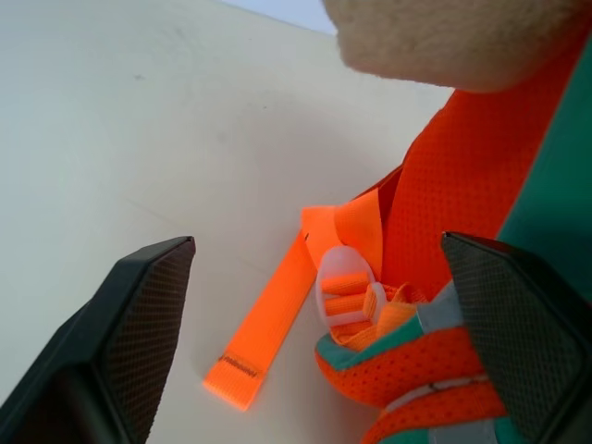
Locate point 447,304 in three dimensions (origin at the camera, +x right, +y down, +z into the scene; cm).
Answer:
(4.1, 2.2, 9.6)

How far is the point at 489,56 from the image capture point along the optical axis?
3.40 inches

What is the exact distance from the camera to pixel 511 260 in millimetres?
74

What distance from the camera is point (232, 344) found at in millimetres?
179

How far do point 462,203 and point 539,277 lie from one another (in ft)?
0.210

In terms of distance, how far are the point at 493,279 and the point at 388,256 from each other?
0.312 ft

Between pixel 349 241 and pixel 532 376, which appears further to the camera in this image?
pixel 349 241

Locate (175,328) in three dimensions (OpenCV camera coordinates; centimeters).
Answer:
(-2.7, 2.5, 8.5)

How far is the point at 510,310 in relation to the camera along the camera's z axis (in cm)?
7.2

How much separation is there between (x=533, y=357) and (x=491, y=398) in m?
0.021

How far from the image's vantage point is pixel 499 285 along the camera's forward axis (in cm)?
7.5

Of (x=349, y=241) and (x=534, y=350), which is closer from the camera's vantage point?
(x=534, y=350)

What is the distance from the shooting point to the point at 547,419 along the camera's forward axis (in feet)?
0.204

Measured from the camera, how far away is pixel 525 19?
79mm

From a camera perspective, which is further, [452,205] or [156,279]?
[452,205]

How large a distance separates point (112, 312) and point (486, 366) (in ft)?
0.253

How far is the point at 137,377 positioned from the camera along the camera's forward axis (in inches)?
2.58

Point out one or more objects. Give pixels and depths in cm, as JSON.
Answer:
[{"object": "orange buckle", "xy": [347, 292], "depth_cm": 17.9}]
